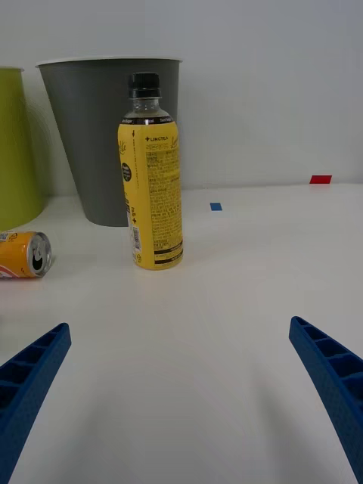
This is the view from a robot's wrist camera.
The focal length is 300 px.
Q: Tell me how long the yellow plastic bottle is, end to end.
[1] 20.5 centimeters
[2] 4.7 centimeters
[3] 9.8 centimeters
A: 1
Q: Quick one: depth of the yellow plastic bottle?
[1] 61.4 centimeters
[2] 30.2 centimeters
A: 2
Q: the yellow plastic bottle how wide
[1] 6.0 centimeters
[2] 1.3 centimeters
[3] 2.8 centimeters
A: 1
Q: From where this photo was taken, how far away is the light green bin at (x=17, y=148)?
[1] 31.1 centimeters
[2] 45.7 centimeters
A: 2
